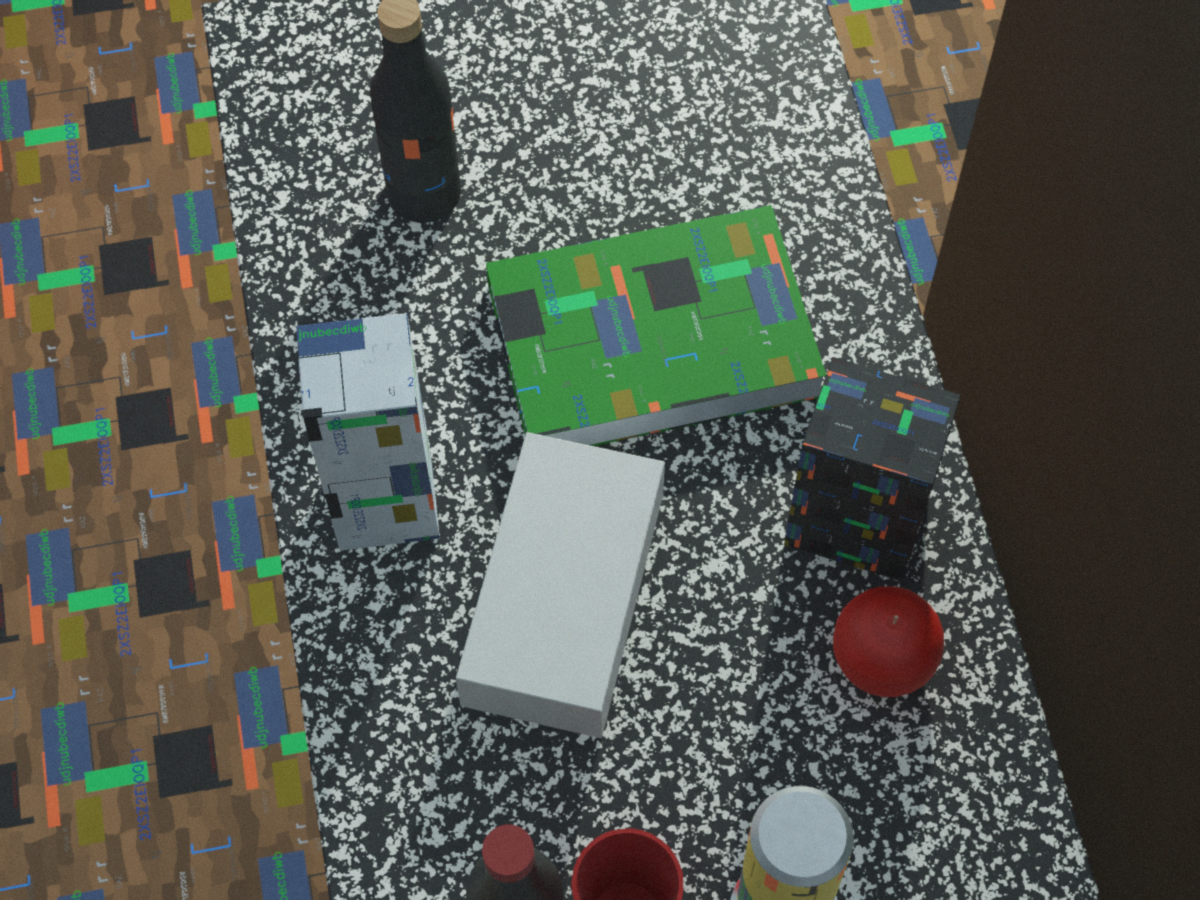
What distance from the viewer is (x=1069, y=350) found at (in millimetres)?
2042

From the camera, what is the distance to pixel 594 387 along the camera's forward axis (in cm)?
160.1

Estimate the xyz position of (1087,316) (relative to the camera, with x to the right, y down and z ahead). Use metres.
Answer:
(0.449, -0.123, 1.971)

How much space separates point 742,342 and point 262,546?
1.070 m

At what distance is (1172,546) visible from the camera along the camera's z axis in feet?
6.083

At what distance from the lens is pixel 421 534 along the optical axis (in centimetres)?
157.4

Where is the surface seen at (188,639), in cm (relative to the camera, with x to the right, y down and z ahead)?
(-47.8, 22.0, 248.7)

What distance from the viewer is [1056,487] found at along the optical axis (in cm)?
216.4

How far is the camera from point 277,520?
1593 millimetres

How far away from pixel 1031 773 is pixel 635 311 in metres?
0.450

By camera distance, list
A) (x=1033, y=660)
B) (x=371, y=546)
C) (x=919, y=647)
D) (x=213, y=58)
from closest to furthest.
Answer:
(x=919, y=647) → (x=371, y=546) → (x=213, y=58) → (x=1033, y=660)

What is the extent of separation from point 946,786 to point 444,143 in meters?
0.605

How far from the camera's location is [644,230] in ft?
5.592

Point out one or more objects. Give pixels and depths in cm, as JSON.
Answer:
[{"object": "bottle", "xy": [413, 119], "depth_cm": 158.3}, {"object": "book", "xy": [655, 329], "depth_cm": 162.3}]

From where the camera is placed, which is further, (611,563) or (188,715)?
(188,715)

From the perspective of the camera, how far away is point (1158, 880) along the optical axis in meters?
2.060

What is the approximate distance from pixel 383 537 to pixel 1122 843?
960mm

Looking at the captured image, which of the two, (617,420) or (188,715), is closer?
(617,420)
